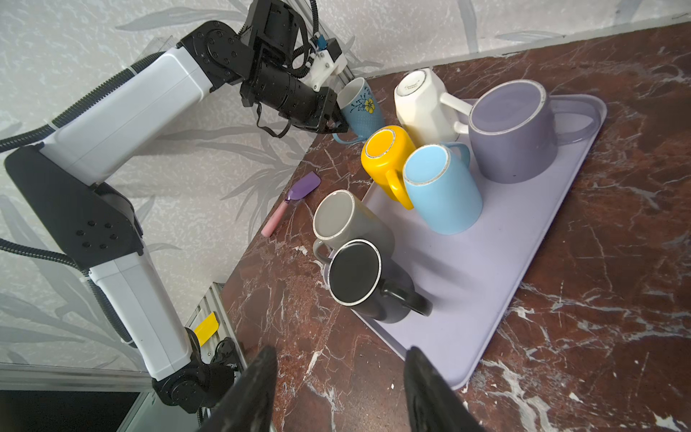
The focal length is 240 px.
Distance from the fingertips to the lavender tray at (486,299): 26.2 centimeters.
